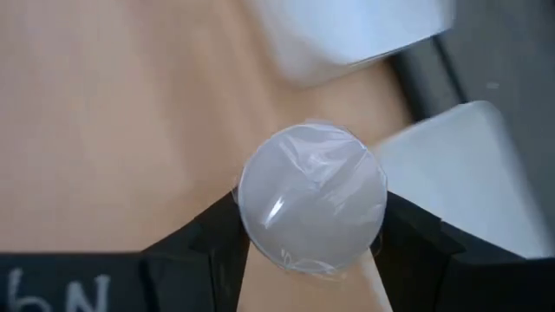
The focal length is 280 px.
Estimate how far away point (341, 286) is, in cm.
26.8
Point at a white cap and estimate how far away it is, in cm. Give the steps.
Pixel: (313, 198)
Edges: (257, 248), (368, 150)
Apparent span = sqrt((368 - 257)**2 + (248 - 150)**2) = 148 px
Physical span ~ 4.5 cm
Depth = focal length * physical span / apparent span = 280 * 4.5 / 148 = 8.5 cm
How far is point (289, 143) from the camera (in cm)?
8.9
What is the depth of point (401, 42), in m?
0.23
